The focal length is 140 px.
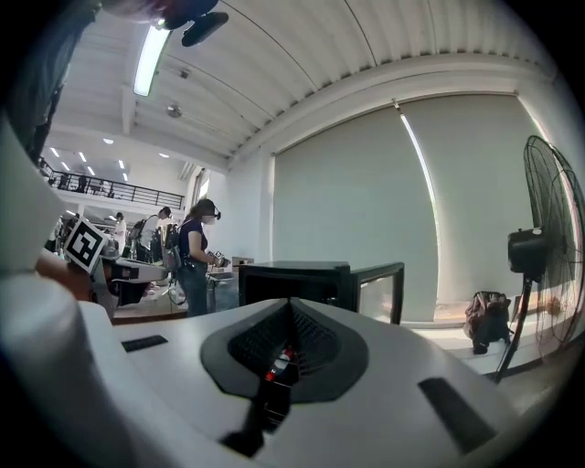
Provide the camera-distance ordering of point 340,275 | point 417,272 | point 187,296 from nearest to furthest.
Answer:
point 340,275 → point 417,272 → point 187,296

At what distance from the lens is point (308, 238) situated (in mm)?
1522

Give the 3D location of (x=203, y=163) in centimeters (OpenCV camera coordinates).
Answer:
(-173.8, -131.1, 225.8)

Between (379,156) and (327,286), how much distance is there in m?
1.33

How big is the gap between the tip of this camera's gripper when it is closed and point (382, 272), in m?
0.40

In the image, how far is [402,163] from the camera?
0.97 meters

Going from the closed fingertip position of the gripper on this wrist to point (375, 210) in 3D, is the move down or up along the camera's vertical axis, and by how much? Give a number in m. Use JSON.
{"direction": "up", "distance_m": 0.229}

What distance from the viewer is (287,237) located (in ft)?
5.63

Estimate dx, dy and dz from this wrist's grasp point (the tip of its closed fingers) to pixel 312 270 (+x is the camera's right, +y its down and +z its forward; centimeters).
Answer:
(6.3, 6.2, 28.4)

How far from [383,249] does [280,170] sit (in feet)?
5.48

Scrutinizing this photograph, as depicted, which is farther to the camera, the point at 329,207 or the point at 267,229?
the point at 267,229

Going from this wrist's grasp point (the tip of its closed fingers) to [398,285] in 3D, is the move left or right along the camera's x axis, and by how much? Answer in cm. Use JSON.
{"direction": "right", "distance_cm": 44.2}

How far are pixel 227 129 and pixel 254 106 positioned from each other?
64.6 centimetres

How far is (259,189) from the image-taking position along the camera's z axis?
1.85 metres

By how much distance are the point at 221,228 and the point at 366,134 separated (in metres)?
2.68

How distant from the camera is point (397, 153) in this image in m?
0.99

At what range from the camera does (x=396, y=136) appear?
3.247 ft

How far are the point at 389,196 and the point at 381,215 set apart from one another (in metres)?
0.18

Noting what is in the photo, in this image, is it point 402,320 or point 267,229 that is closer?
point 402,320

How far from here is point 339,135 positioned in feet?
4.51

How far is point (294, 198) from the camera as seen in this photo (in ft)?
5.57

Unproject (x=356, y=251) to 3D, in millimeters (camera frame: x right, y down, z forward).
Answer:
(575, 194, 1189)

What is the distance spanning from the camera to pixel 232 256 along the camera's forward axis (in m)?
2.12

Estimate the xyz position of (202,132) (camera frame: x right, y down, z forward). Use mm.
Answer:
(-1490, -1610, 1757)

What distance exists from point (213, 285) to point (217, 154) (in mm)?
2535

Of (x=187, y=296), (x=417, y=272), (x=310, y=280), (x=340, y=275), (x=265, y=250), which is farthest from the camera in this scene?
(x=265, y=250)

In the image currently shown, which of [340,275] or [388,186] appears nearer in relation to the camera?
[340,275]
